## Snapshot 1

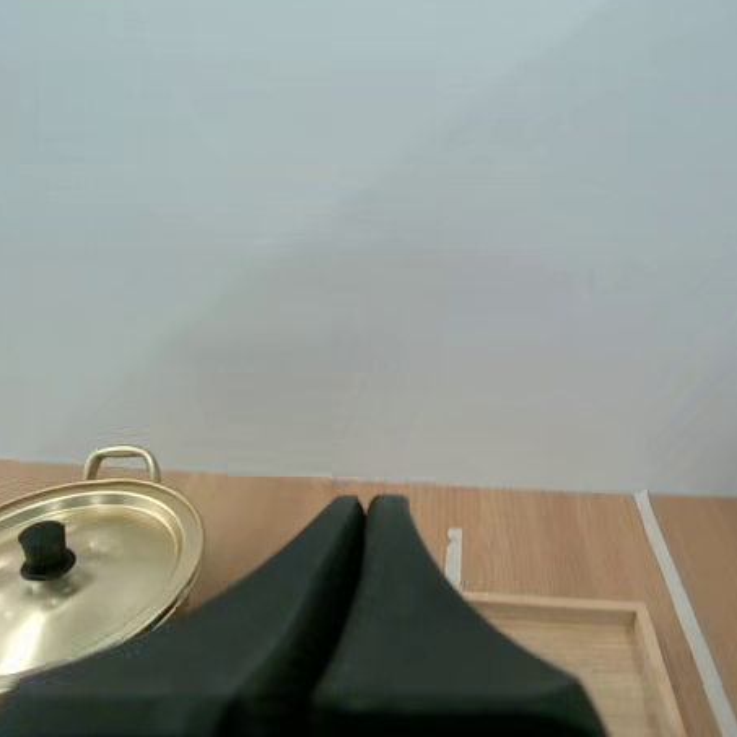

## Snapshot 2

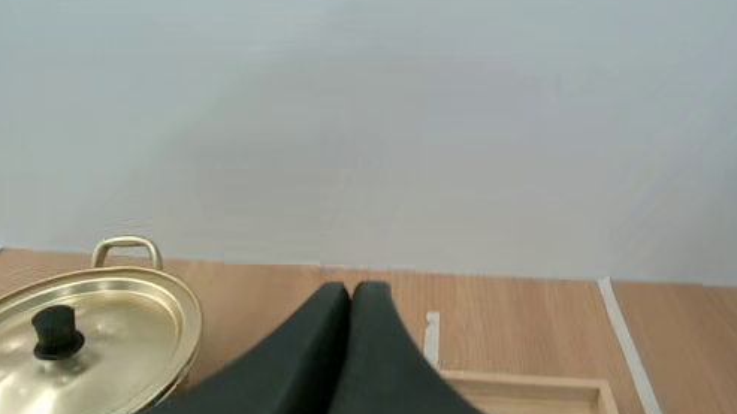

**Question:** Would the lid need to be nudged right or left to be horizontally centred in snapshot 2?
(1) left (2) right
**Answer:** 2

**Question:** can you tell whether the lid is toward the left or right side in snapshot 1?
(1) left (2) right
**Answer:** 1

